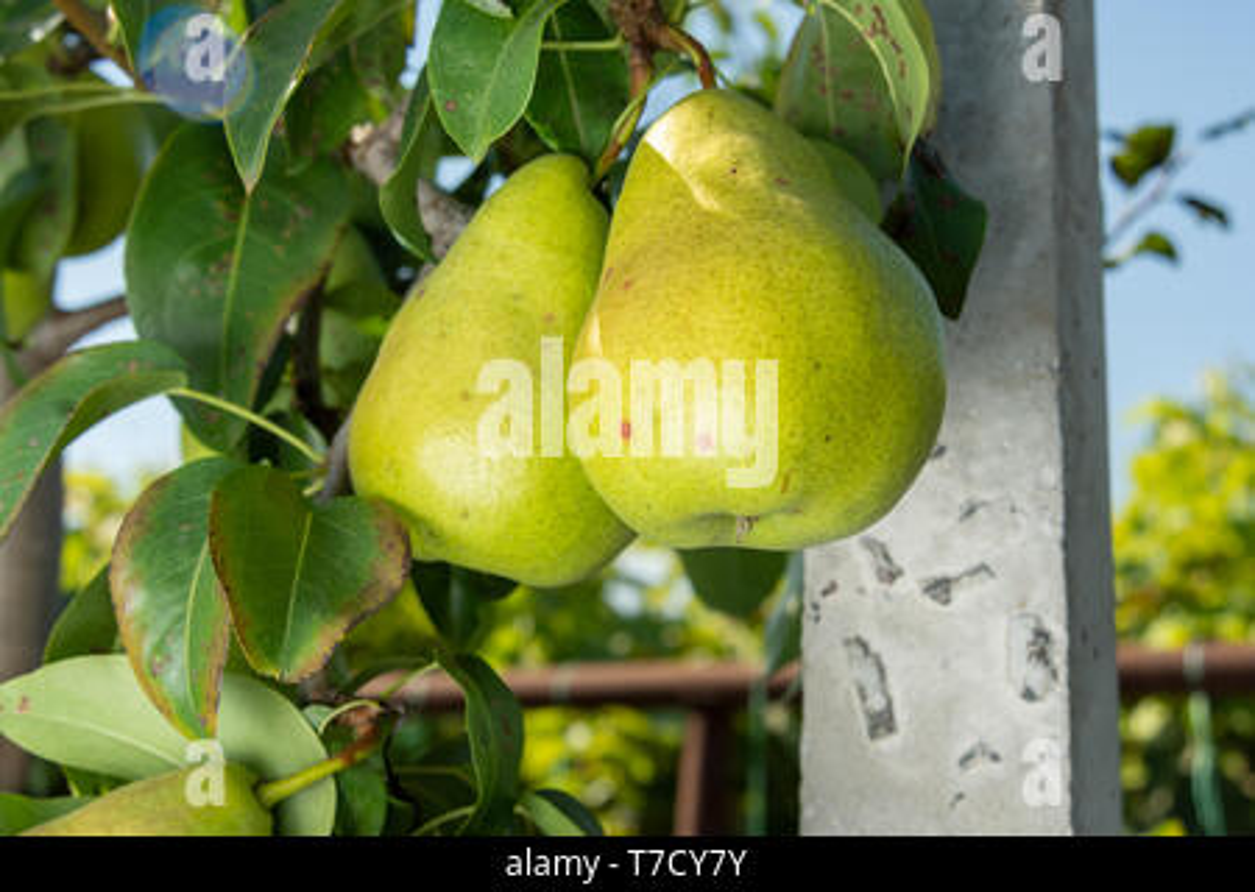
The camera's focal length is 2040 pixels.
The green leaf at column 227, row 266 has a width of fifty-two millimetres.
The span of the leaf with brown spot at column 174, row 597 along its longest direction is fifty-nine millimetres.
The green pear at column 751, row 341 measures ninety-three millimetres across.
